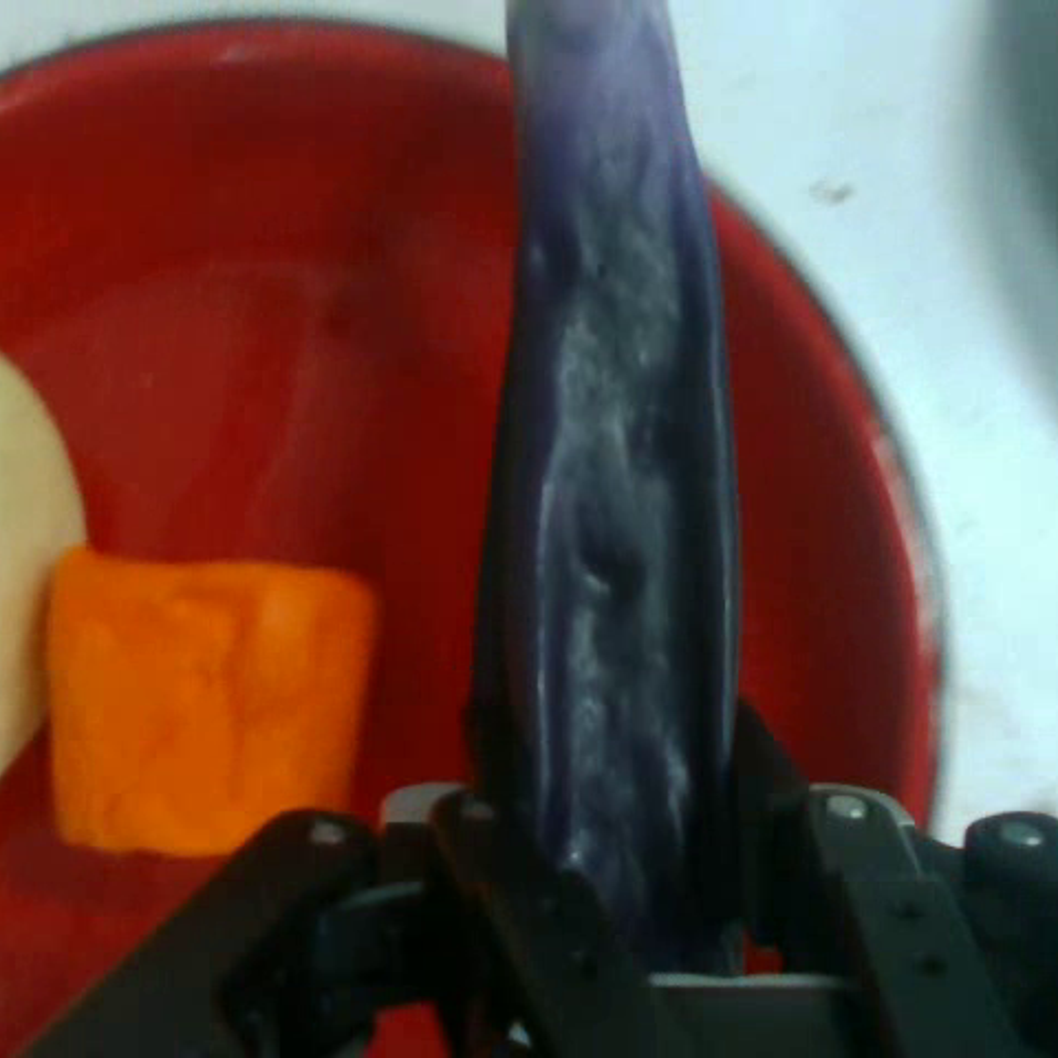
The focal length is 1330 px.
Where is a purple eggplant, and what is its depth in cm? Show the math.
Pixel: (609, 578)
Edge pixels: (492, 481), (732, 486)
Size in pixels = sqrt((732 - 492)^2 + (486 - 481)^2) = 240 px
Actual size ≈ 3.0 cm
Distance = focal length * actual size / size in pixels = 1330 * 3.0 / 240 = 16.6 cm
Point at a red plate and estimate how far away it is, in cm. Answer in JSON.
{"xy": [232, 236], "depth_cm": 27.1}
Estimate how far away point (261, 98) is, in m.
0.251
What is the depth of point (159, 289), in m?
0.274
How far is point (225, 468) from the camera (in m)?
0.269
